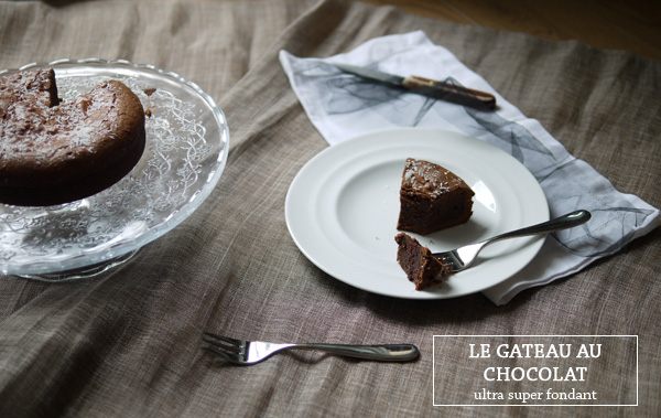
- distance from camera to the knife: 34.3 inches
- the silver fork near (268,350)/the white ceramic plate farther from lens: the white ceramic plate
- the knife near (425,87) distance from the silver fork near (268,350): 13.2 inches
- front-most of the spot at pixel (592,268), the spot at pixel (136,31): the spot at pixel (592,268)
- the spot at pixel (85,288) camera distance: 27.1 inches
